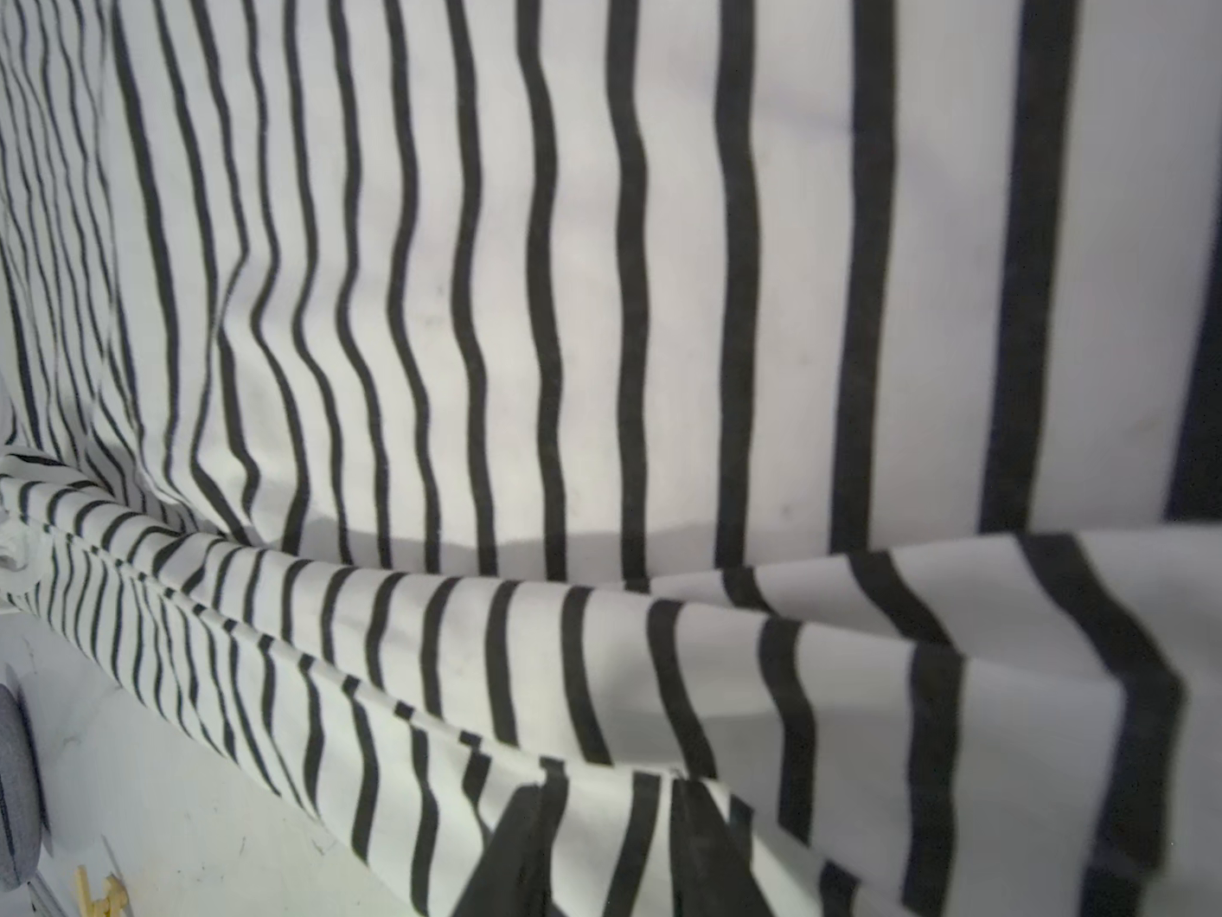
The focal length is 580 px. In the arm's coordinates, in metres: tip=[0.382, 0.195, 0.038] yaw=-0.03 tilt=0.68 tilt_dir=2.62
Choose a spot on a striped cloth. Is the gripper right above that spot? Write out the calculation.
Striped cloth: pixel (633, 375)
Spot straight below the gripper: (635, 773)
Offset right in the image ~ -0.006 m
Offset up in the image ~ 0.065 m
Image right, in the arm's axes = (cos(yaw), sin(yaw)) = (cos(-0.03), sin(-0.03)) = (1.000, -0.030)
Image up, in the arm's axes = (-sin(yaw), cos(yaw)) = (0.030, 1.000)
Move = offset right * image right + offset up * image up = -0.006 * (1.000, -0.030) + 0.065 * (0.030, 1.000) = (-0.004, 0.065) m
Goal = tip + move = (0.382, 0.195) + (-0.004, 0.065) = (0.378, 0.260) m
Length of the move = sqrt((-0.004)**2 + 0.065**2) = 0.065 m
Lined up (within 0.02 m)? 0.065 >= 0.02, so no
